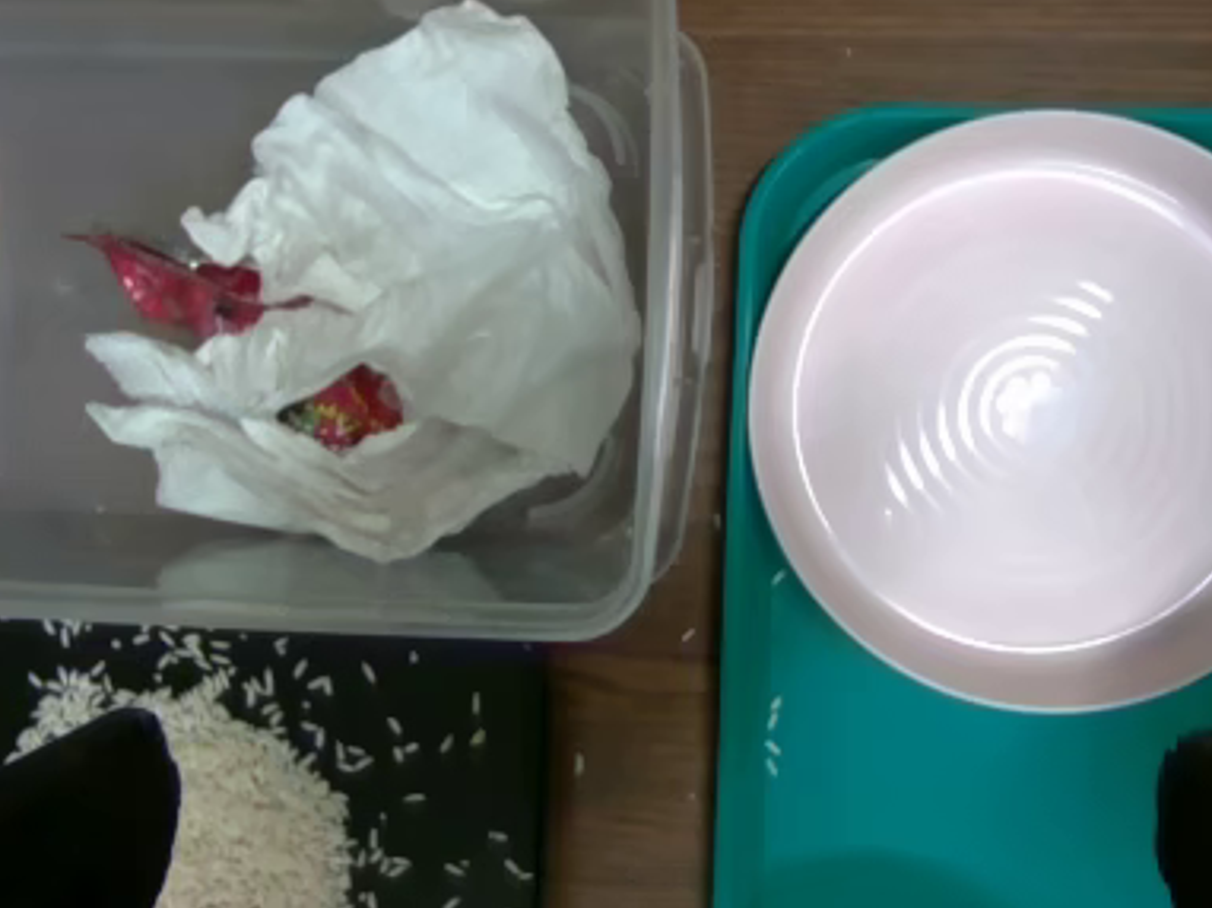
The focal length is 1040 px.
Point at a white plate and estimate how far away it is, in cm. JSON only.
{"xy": [1054, 388], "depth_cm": 33.2}
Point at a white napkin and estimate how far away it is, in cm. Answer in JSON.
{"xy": [420, 214], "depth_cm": 32.5}
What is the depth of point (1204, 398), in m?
0.33
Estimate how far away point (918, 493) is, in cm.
33.4
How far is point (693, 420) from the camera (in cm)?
34.0
